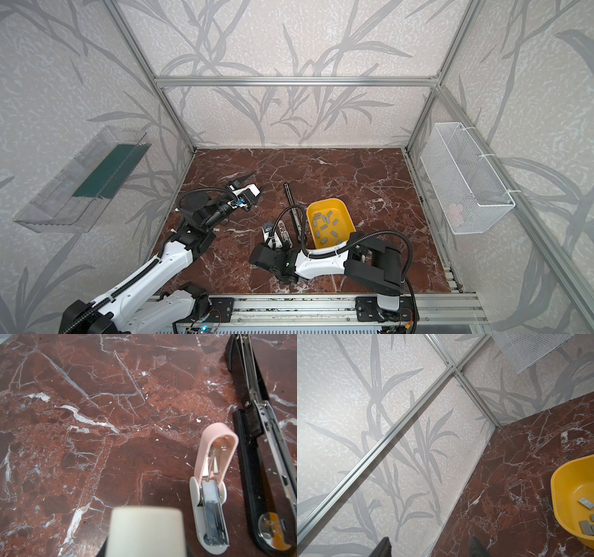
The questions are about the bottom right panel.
Along the gripper's pointing direction, the yellow tray @ column 576, row 477 lies ahead of the fingertips by 214 millimeters.
Seen from the wrist camera, the yellow tray @ column 576, row 477 is offset from the fingertips by 330 millimeters right.
